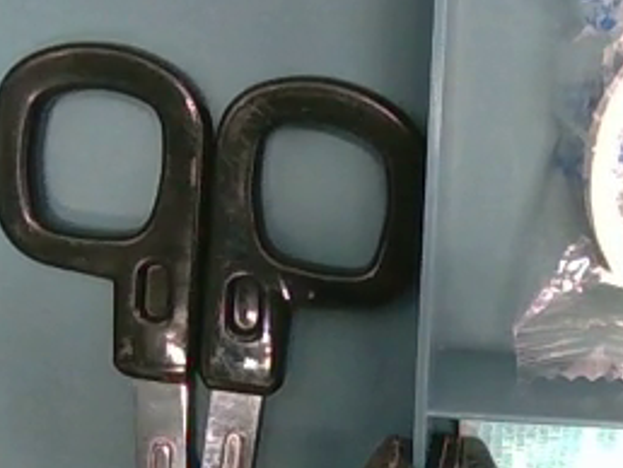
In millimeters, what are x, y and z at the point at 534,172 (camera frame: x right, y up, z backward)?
(32, 9, -136)

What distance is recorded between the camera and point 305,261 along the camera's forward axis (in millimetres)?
146

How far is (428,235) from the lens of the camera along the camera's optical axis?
13.4 centimetres

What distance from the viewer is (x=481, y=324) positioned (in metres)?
0.143

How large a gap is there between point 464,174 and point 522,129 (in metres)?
0.011

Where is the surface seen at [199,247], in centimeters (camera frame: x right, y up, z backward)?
(-1.6, -0.2, -14.5)

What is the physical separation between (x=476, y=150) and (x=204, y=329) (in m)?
0.049

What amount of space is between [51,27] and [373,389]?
70 millimetres

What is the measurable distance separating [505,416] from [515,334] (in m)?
0.014

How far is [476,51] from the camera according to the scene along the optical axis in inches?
5.35

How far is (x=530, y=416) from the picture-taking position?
0.426 ft

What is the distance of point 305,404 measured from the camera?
0.500 ft

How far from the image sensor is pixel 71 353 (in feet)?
0.505

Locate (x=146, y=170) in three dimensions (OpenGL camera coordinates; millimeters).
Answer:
(-23, 9, -147)

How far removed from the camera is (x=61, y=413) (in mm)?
156

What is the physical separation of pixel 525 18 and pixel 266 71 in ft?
0.123

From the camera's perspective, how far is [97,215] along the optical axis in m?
0.149
